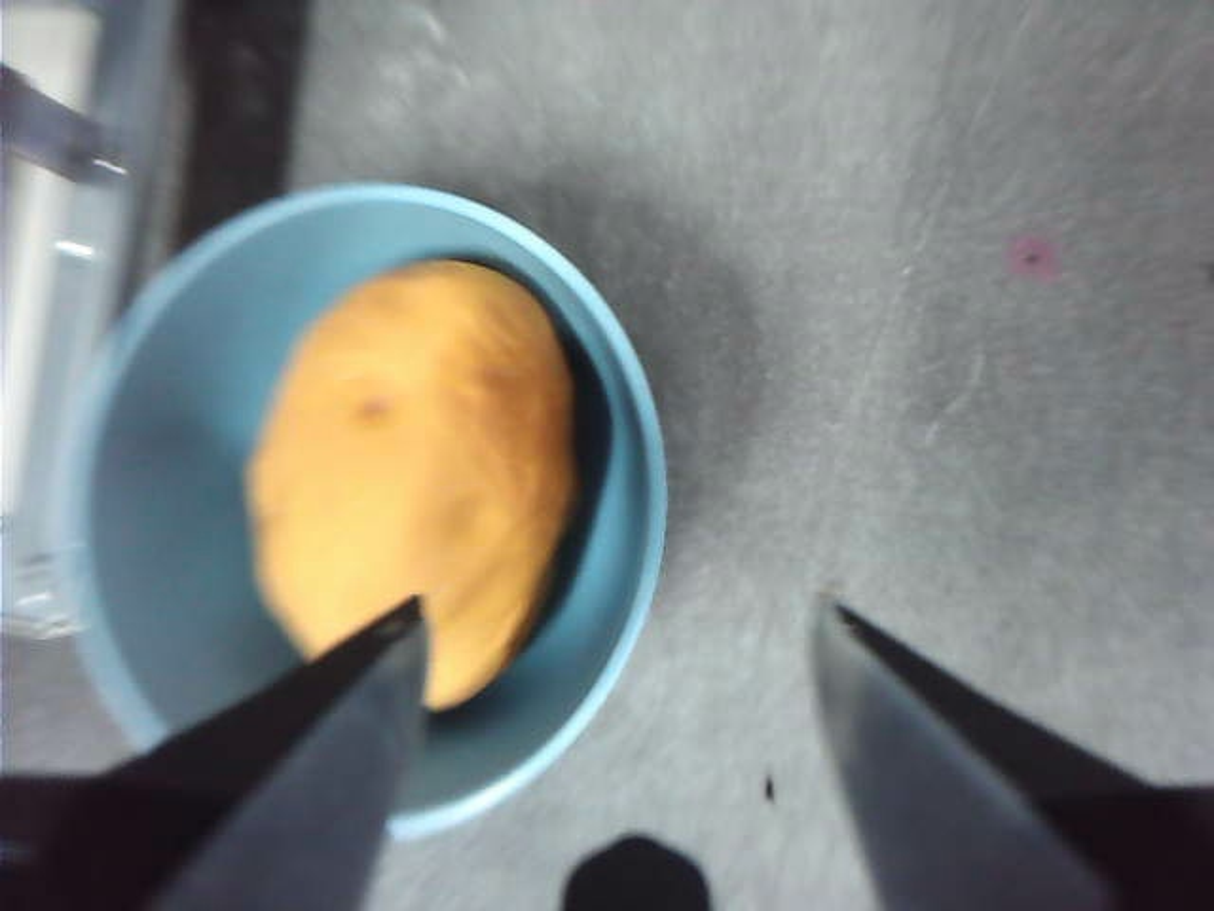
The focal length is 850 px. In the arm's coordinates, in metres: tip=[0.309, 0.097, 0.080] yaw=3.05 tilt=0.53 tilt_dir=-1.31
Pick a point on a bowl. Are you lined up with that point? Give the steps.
Bowl: pixel (645, 477)
Where the gripper would land: (645, 608)
Error right in the image ≈ -0.001 m
Error up in the image ≈ 0.025 m
Image right, in the arm's axes = (cos(yaw), sin(yaw)) = (cos(3.05), sin(3.05)) = (-0.996, 0.091)
Image up, in the arm's axes = (-sin(yaw), cos(yaw)) = (-0.091, -0.996)
Move = error right × image right + error up × image up = -0.001 × (-0.996, 0.091) + 0.025 × (-0.091, -0.996) = (-0.001, -0.025) m
Goal = tip + move = (0.309, 0.097) + (-0.001, -0.025) = (0.308, 0.072) m
Distance to move = √((-0.001)² + (-0.025)²) = 0.025 m
Lined up (within 0.02 m)? 0.025 ≥ 0.02, so no
